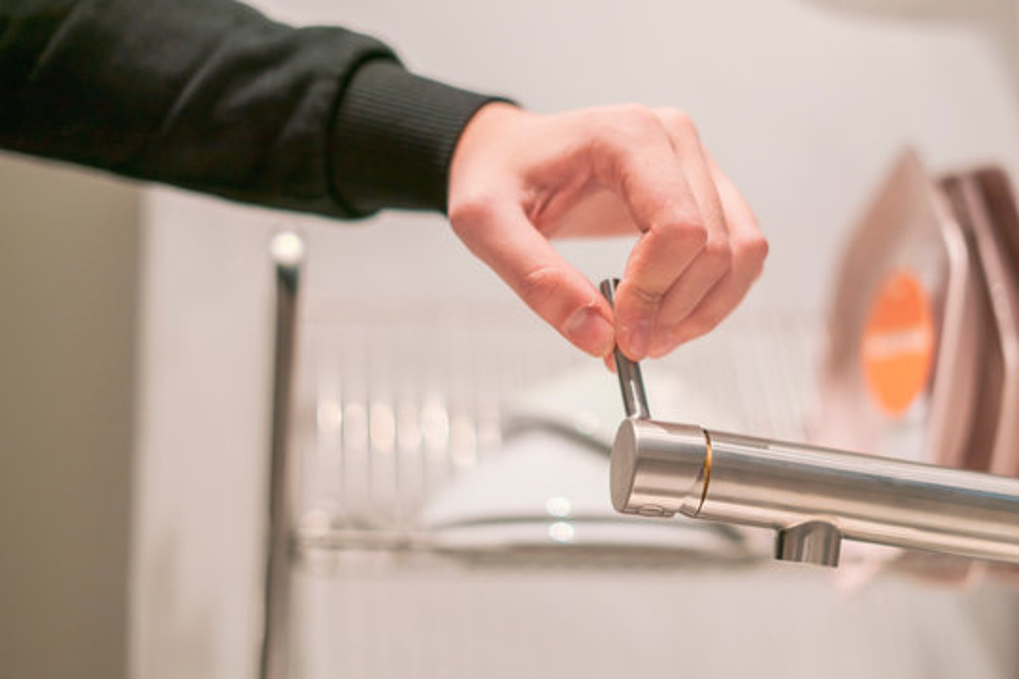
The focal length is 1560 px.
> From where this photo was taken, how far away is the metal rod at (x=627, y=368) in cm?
Roughly 52.2 centimeters
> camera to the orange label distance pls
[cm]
Roughly 92.0 centimeters
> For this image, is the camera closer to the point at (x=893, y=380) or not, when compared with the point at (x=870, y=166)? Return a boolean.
True
